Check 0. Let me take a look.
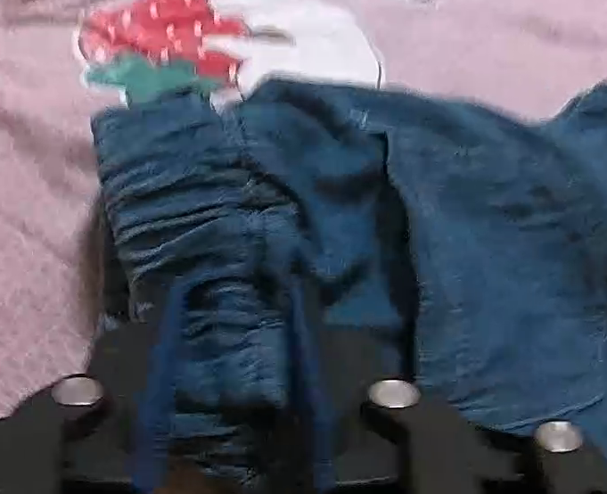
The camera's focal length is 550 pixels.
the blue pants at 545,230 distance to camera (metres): 0.180
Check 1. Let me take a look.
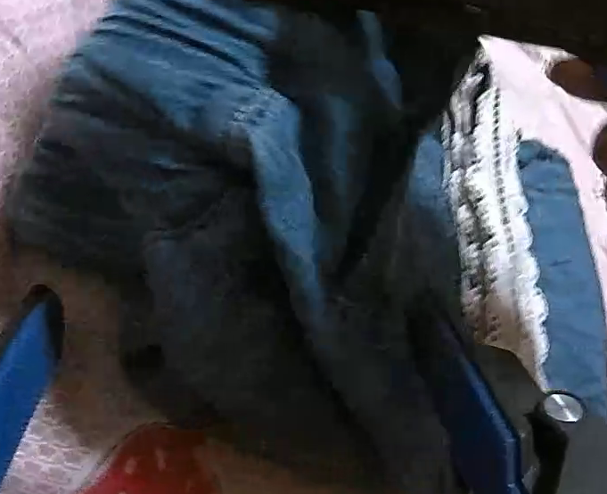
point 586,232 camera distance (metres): 0.347
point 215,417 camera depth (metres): 0.133
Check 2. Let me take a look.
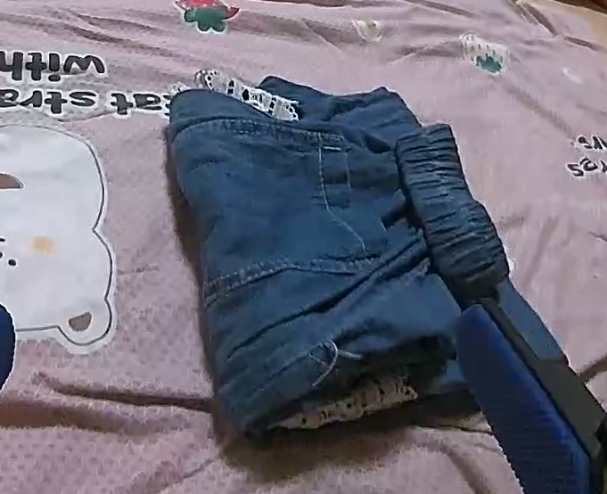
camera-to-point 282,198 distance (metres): 0.257
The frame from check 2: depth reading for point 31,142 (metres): 0.273
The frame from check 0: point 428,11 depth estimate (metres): 0.315
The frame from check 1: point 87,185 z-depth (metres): 0.106
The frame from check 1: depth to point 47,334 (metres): 0.101
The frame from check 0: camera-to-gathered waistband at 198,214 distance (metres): 0.125
